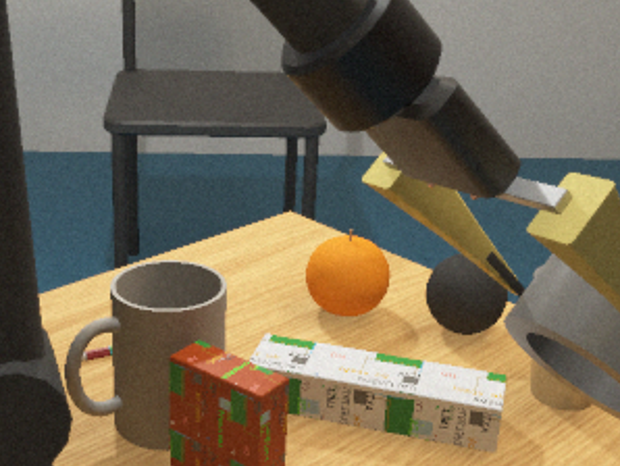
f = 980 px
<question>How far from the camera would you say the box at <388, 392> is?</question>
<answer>68.1cm</answer>
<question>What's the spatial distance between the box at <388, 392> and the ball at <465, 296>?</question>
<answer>14.6cm</answer>
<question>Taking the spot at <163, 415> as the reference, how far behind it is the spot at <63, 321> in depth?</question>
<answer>16.8cm</answer>
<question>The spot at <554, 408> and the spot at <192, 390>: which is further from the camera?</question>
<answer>The spot at <554, 408></answer>
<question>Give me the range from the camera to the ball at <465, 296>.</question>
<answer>79.4cm</answer>
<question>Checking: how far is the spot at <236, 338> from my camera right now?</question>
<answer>80.8cm</answer>
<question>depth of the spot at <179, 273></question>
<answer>69.1cm</answer>
